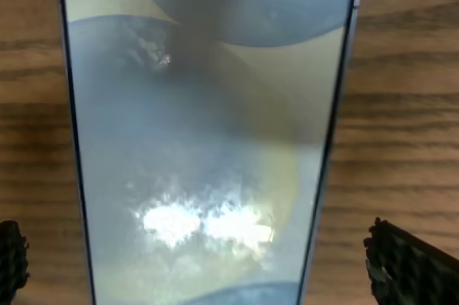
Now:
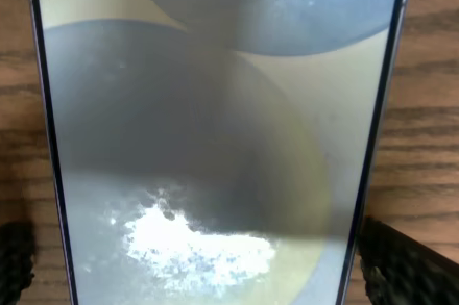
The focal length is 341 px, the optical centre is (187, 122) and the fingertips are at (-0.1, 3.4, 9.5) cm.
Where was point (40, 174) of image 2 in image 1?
[62, 141]
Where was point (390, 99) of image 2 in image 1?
[352, 85]
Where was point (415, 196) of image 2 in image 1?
[375, 170]
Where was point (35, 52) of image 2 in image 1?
[61, 41]
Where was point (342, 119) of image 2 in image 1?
[307, 98]
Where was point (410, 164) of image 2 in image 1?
[371, 142]
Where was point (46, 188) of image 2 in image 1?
[67, 153]
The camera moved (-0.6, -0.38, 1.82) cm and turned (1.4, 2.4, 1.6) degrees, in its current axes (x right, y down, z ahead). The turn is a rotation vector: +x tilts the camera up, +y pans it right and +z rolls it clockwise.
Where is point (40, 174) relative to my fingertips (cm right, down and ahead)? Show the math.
Match in image 1: (62, 141)
Lens distortion: small
Without the rotation = (62, 141) rotated by (-1.4, -2.4, -1.6) degrees = (46, 154)
Shift in y = 154 − 174 = -20 px
Pixels from centre = 154 − 122 = 32 px
Depth = (focal length × move down − pixels from centre × move ahead) ÷ shift = (341 × (-0.38) − 32 × 1.82) ÷ (-20) = (-129.58 − 58.24) ÷ (-20) = -187.82 ÷ (-20) = 9.4 cm
Right of the camera = (x − centre x) × depth ÷ focal length = (40 − 187) × 9.4 ÷ 341 = -4.1 cm
Down from the camera = (y − centre y) × depth ÷ focal length = (174 − 122) × 9.4 ÷ 341 = 1.4 cm
From the fingertips = (right, down, depth) − fingertips = (-4.1, 1.4, 9.4) − (-0.1, 3.4, 9.5) = (-4.0, -2.0, -0.1) cm
Would closing now pinch that exact spot? maybe
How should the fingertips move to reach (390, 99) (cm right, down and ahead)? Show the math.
Match in image 1: (352, 85)
Lens distortion: small
Without the rotation = (352, 85) rotated by (-1.4, -2.4, -1.6) degrees = (333, 90)
Shift in x = 333 − 390 = -57 px
Pixels from centre = 333 − 187 = 146 px
Depth = (focal length × move right − pixels from centre × move ahead) ÷ shift = (341 × (-0.6) − 146 × 1.82) ÷ (-57) = (-204.6 − 265.72) ÷ (-57) = -470.32 ÷ (-57) = 8.3 cm
Right of the camera = (x − centre x) × depth ÷ focal length = (390 − 187) × 8.3 ÷ 341 = 4.9 cm
Down from the camera = (y − centre y) × depth ÷ focal length = (99 − 122) × 8.3 ÷ 341 = -0.6 cm
From the fingertips = (right, down, depth) − fingertips = (4.9, -0.6, 8.3) − (-0.1, 3.4, 9.5) = (5.0, -4.0, -1.2) cm
Would closing now pinch that exact spot? no
